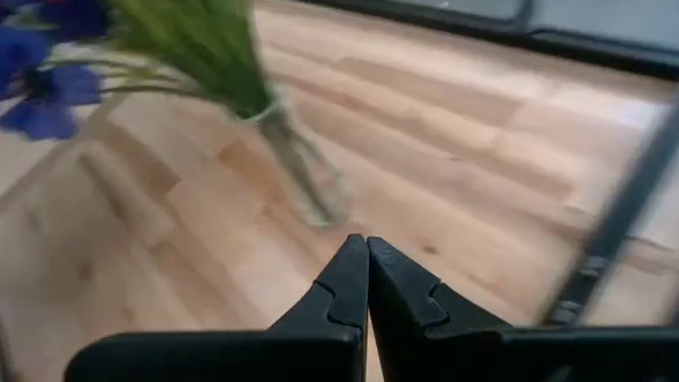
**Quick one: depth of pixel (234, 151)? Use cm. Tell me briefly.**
Relative to the camera, pixel (234, 151) sits at a depth of 45.0 cm.

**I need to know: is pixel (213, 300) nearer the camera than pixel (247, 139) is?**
yes

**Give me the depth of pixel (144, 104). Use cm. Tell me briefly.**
The distance from the camera to pixel (144, 104) is 58.5 cm.

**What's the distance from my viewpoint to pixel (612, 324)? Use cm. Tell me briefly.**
Relative to the camera, pixel (612, 324) sits at a depth of 23.4 cm.

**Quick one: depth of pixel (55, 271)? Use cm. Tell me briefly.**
The z-distance from the camera to pixel (55, 271) is 45.2 cm.

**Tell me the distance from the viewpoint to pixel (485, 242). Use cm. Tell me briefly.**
The distance from the camera to pixel (485, 242) is 29.0 cm.

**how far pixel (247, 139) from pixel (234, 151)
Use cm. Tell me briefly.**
Going straight from pixel (247, 139) to pixel (234, 151) covers 2.2 cm.

